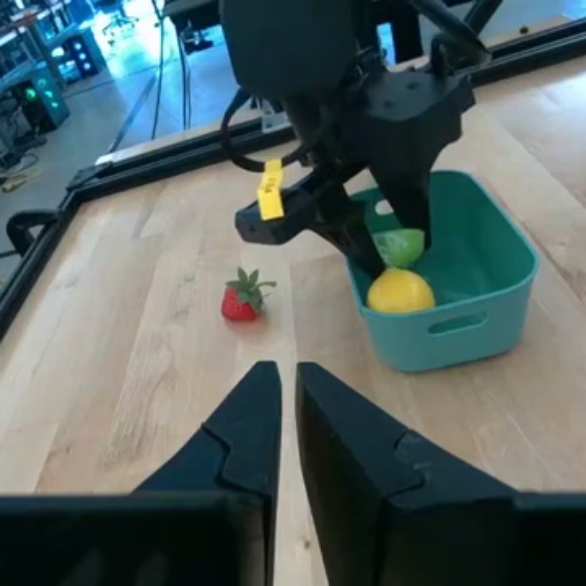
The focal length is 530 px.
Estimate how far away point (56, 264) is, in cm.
62.6
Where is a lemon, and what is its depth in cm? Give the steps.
Location: (397, 293)
Edges: (368, 290), (430, 290)
Size in the image = 430 - 368 = 62 px
True size: about 4.0 cm
Depth = focal length * true size / size in the image = 530 * 4.0 / 62 = 34.2 cm
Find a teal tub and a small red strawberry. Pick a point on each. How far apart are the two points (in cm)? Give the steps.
Teal tub: pixel (477, 266), depth: about 37.4 cm
Small red strawberry: pixel (243, 295), depth: about 40.9 cm
Gap in the image plane: about 16.8 cm
Depth gap = 40.9 - 37.4 = 3.5 cm
Straight-line distance = sqrt(gap in the image plane^2 + depth gap^2) = sqrt(16.8^2 + 3.5^2) = 17.2 cm
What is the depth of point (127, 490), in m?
0.33
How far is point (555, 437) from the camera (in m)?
0.27
